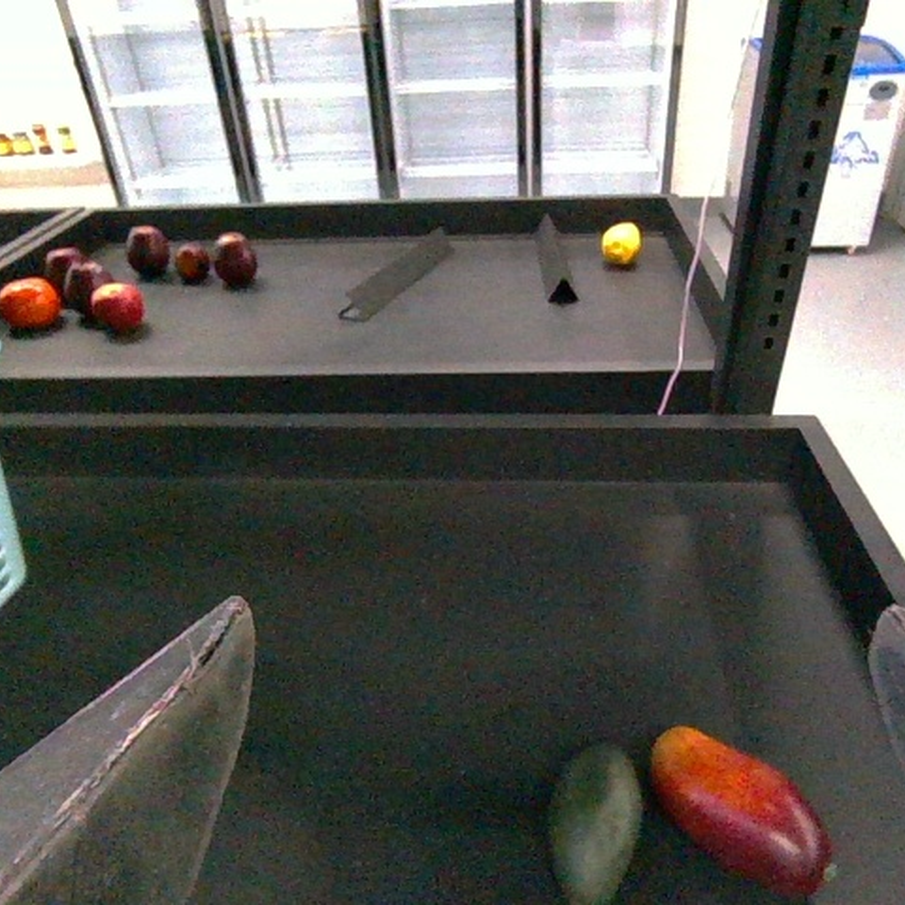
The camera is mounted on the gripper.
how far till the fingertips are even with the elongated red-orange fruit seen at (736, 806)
The elongated red-orange fruit seen at (736, 806) is 21.6 centimetres ahead.
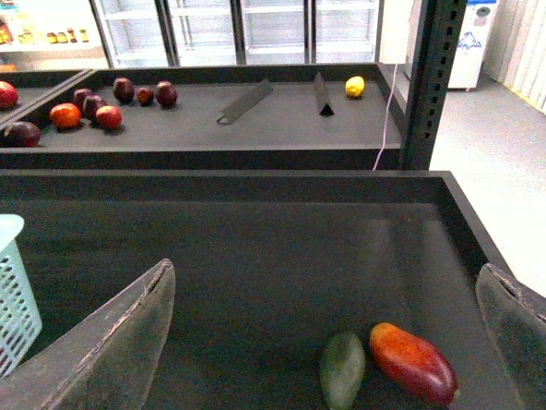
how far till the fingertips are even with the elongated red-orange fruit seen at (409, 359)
The elongated red-orange fruit seen at (409, 359) is 21.9 centimetres ahead.
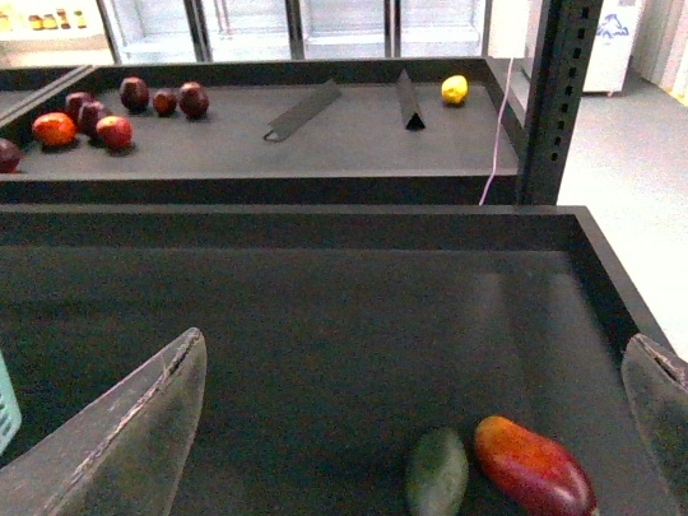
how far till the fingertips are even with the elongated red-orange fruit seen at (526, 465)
The elongated red-orange fruit seen at (526, 465) is 22.1 centimetres ahead.
